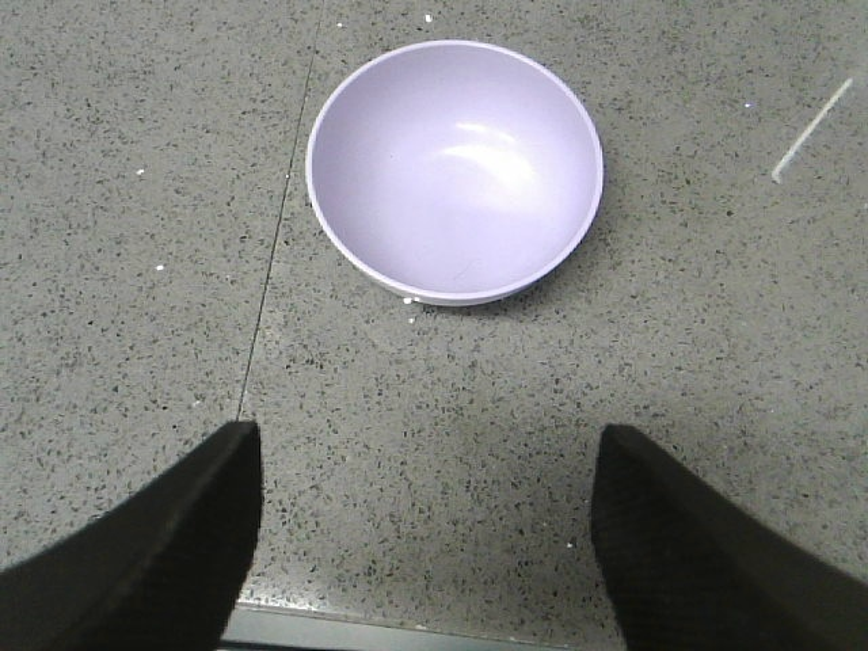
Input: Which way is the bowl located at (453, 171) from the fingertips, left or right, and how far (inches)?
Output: 0.5 inches right, more or less.
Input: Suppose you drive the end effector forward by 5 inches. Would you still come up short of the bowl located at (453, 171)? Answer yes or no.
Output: Yes
